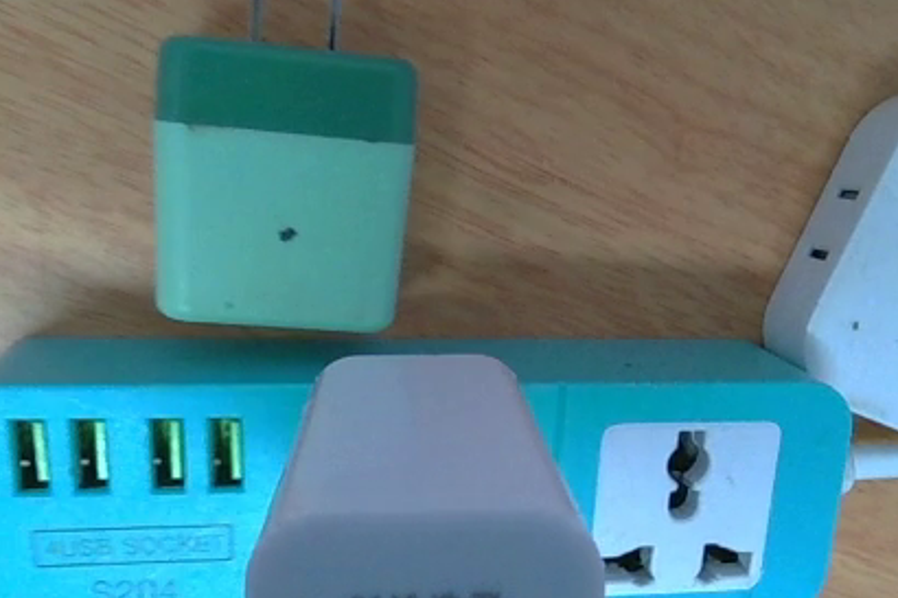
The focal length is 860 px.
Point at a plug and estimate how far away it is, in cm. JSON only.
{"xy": [281, 143], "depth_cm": 13.3}
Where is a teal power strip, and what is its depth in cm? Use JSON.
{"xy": [110, 467], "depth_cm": 14.0}
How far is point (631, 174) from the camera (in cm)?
16.8
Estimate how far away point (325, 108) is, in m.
0.133
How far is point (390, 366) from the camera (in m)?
0.110
